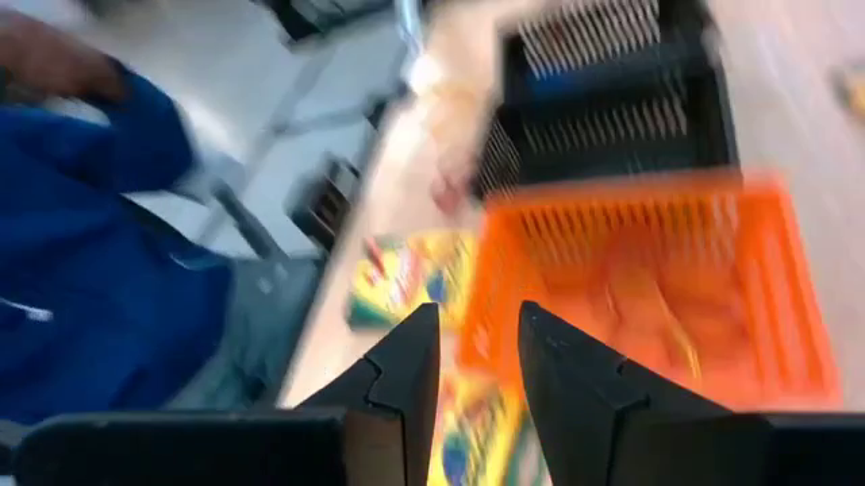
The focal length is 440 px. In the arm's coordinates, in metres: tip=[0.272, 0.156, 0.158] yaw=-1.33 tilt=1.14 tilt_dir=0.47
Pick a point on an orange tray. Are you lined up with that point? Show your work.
Orange tray: at (569, 231)
Going straight down, the gripper lands at: (593, 473)
Gap right in the picture: about 0.020 m (measured in the arm's xy plane; from this camera angle, the point appears left of the landing spot)
Gap up in the picture: about 0.129 m
Picture right, in the arm's axes = (cos(yaw), sin(yaw)) = (cos(-1.33), sin(-1.33)) = (0.238, -0.971)
Picture up, in the arm's axes = (-sin(yaw), cos(yaw)) = (0.971, 0.238)
Move = gap right * picture right + gap up * picture up = 0.020 * (0.238, -0.971) + 0.129 * (0.971, 0.238) = (0.130, 0.011) m
Goal = tip + move = (0.272, 0.156) + (0.130, 0.011) = (0.402, 0.167) m
Length of the move = sqrt(0.130^2 + 0.011^2) = 0.130 m
Lined up (within 0.02 m)? 0.130 >= 0.02, so no
